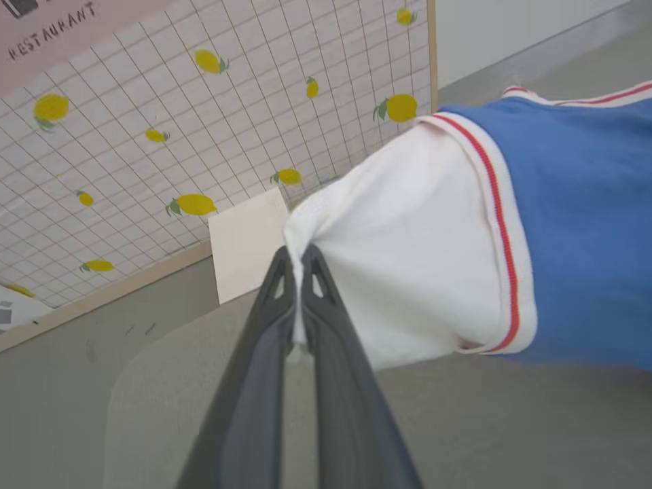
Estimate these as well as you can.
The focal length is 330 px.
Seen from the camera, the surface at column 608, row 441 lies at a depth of 0.272 m.
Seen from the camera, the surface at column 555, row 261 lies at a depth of 0.141 m.
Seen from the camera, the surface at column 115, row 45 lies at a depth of 0.527 m.
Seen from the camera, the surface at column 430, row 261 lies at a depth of 0.131 m.
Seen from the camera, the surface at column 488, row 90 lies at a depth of 1.138 m.
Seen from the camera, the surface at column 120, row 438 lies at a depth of 0.382 m.
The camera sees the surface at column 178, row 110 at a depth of 0.650 m.
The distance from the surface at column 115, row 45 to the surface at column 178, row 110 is 0.157 m.
